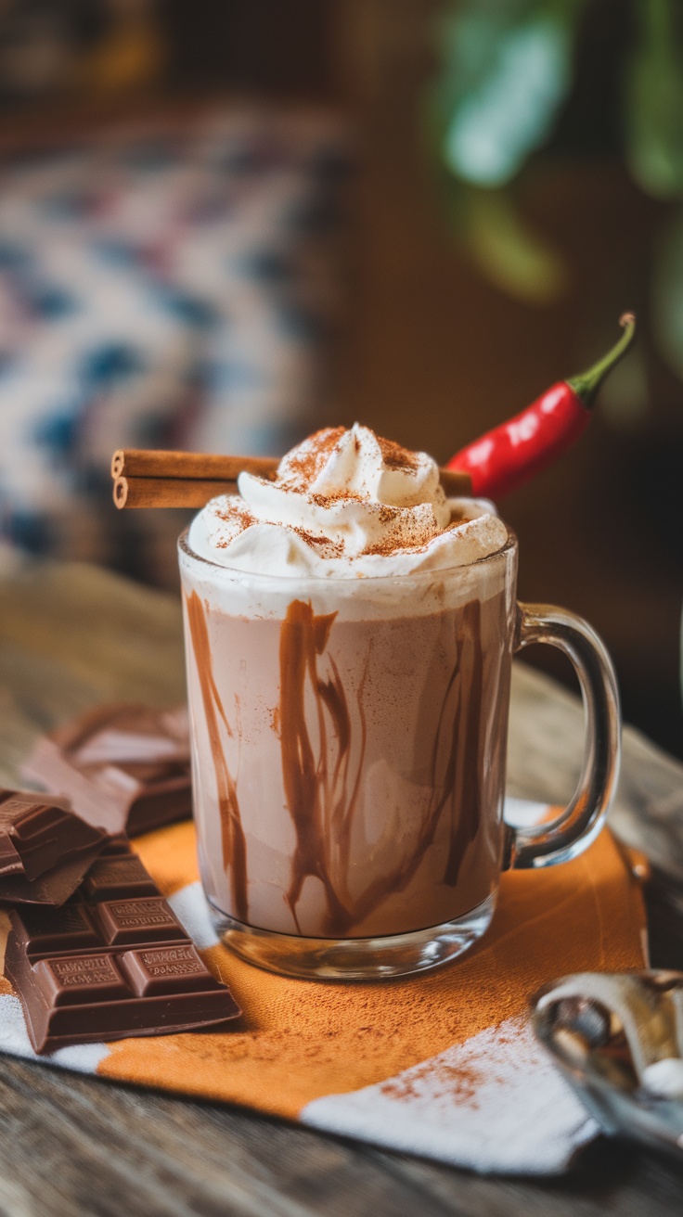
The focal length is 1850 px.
For my lab report, what is the width of the red chili pepper? -> The width across the red chili pepper works out to 16 mm.
What's the camera depth reading for the red chili pepper? -> From the viewpoint of this photo, the red chili pepper is 500 mm away.
what is distance between the red chili pepper at 537,428 and the broken chocolate piece at 120,767 -> The straight-line distance between the red chili pepper at 537,428 and the broken chocolate piece at 120,767 is 152 mm.
will need to grip the cinnamon stick at 202,477, how wide is it -> The cinnamon stick at 202,477 is approximately 13 mm in width.
Can you estimate how long the cinnamon stick at 202,477 is? -> The estimate for the length of the cinnamon stick at 202,477 is 89 mm.
What's the minimum gripper opening that fits around the hot chocolate drink? -> The breadth of the hot chocolate drink is about 73 mm.
How much length does the hot chocolate drink have? -> In real life, the hot chocolate drink is about 118 mm long.
Which has the lower depth value, the broken chocolate piece at 120,767 or the hot chocolate drink? -> Comparing how far the broken chocolate piece at 120,767 and the hot chocolate drink are from the camera, the nearer is the hot chocolate drink.
